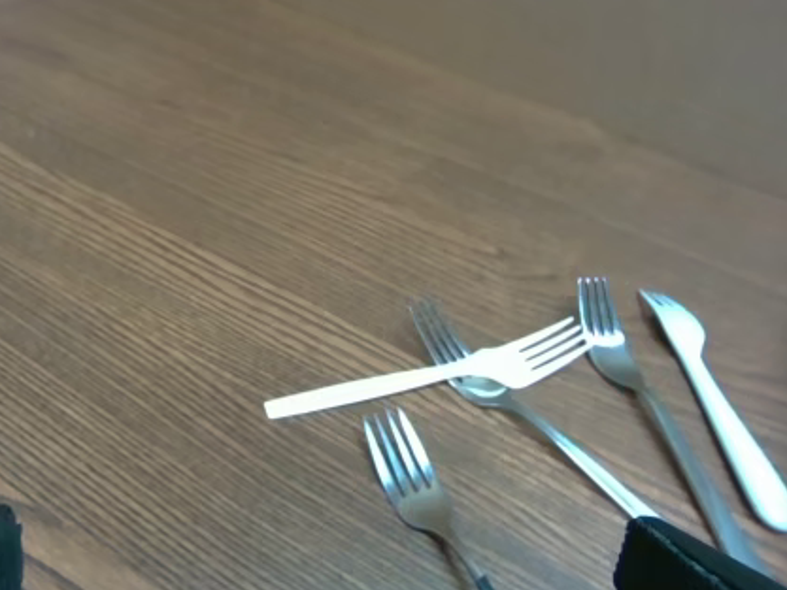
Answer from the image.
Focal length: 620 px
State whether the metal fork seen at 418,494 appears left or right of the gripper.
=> Right
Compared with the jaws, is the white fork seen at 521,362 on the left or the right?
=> Right
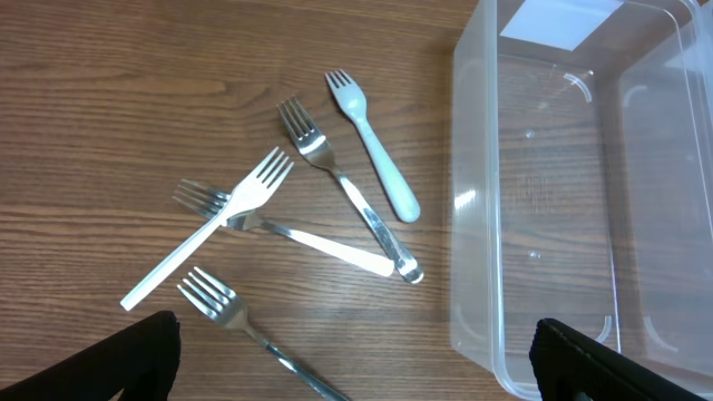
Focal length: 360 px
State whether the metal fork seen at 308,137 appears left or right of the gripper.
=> Left
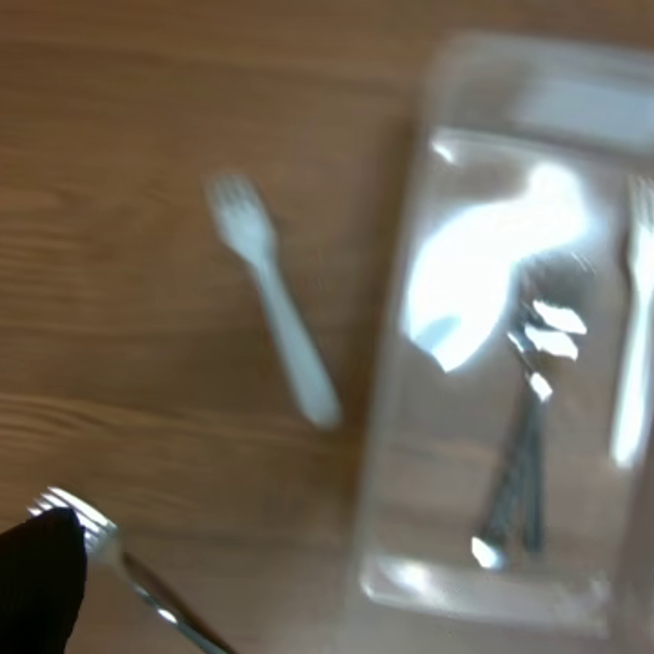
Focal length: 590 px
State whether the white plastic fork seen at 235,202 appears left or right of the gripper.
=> Left
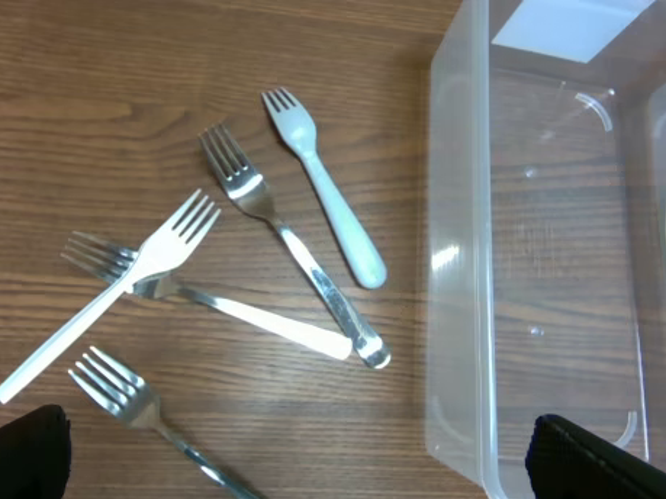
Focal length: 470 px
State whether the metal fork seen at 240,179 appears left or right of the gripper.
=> Left
